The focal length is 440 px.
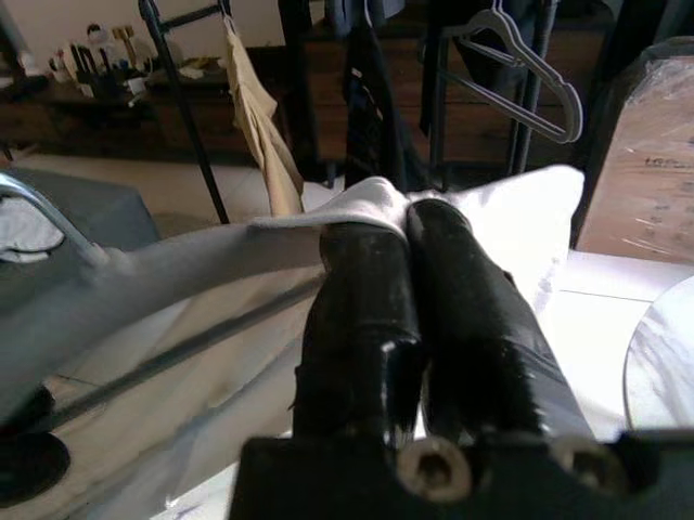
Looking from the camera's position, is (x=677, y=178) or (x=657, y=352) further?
(x=677, y=178)

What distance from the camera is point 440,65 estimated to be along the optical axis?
79.2 cm

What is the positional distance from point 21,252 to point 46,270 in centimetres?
5.6

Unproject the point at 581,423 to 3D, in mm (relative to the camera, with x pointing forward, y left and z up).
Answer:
(82, -43, -31)

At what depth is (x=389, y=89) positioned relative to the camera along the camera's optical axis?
62.7 cm

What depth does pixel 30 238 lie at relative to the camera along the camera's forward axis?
912mm

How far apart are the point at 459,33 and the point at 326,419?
0.748m

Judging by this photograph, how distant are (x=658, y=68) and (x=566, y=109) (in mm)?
498

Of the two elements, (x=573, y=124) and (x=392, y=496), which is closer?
(x=392, y=496)

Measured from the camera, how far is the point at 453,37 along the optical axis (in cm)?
71.9

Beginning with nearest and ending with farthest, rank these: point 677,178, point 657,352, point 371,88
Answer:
1. point 657,352
2. point 371,88
3. point 677,178

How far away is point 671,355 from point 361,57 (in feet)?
1.990

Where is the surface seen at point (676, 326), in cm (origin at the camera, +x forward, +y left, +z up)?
(49.5, -36.8, -8.0)

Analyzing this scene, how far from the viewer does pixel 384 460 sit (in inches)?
2.60

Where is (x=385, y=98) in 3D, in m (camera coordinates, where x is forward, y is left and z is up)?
(0.643, -0.050, 0.234)

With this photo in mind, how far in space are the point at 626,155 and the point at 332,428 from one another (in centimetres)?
114.6

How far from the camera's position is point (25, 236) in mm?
908

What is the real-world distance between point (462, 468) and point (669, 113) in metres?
1.116

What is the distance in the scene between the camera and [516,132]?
0.792 m

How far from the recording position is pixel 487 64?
0.695 metres

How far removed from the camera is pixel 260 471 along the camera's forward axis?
0.064 m

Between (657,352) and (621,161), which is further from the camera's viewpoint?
(621,161)

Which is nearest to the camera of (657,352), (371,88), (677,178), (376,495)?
(376,495)
